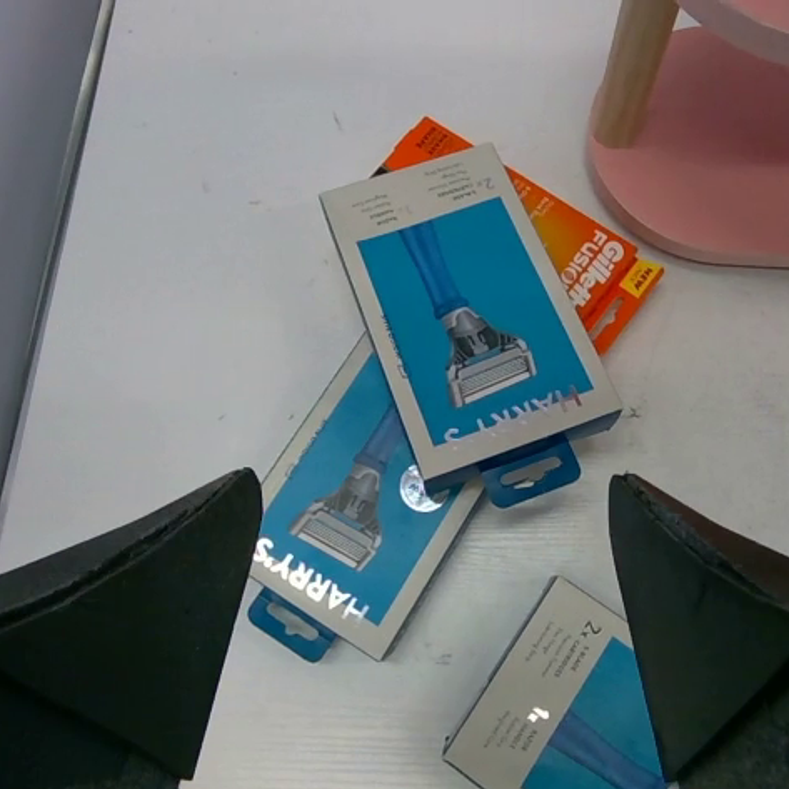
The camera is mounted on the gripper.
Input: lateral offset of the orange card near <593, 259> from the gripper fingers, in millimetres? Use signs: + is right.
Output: 86
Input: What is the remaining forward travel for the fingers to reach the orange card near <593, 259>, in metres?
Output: 0.256
